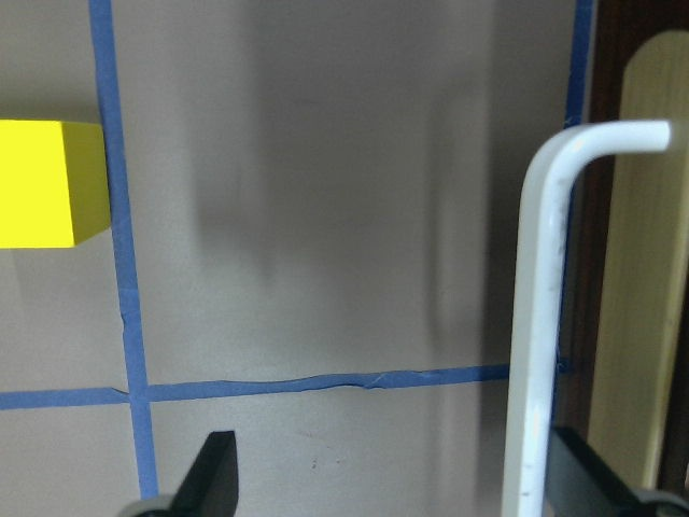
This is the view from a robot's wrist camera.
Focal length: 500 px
How much distance lies between the spot at (26, 372) and the spot at (292, 77), point to point (inches)? Round it.
8

How much distance lies between the spot at (347, 40) and the spot at (284, 375), point to point (inches)? Round it.
7

How much distance lies between the spot at (401, 56) and the spot at (543, 19), point to point (inches)? Round it.
3

What's the z-distance of the spot at (543, 19) from the camera (inches)? Round it.
10

Work out whether the spot at (292, 77) or the spot at (478, 393) is the more distant one.
spot at (478, 393)

For this image, determine the depth of the spot at (26, 372). In inches, please. Round it.
10

Depth estimate for the spot at (347, 40), please. In inches, please. Round it.
10

How far away from the viewer does the spot at (401, 56) sit (inches)? Round it.
10

